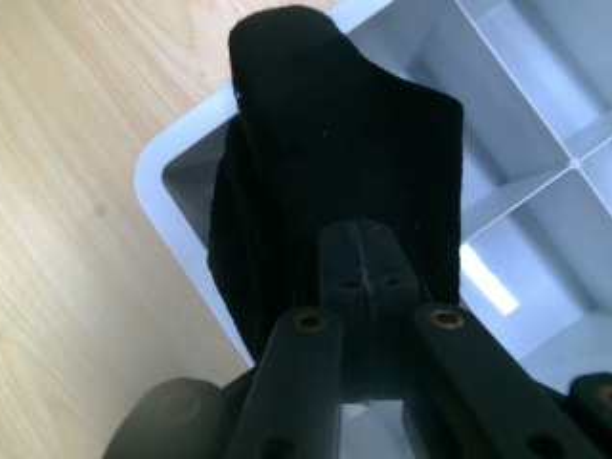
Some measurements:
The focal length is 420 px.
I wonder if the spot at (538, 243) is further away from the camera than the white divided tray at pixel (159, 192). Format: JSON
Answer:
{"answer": true}
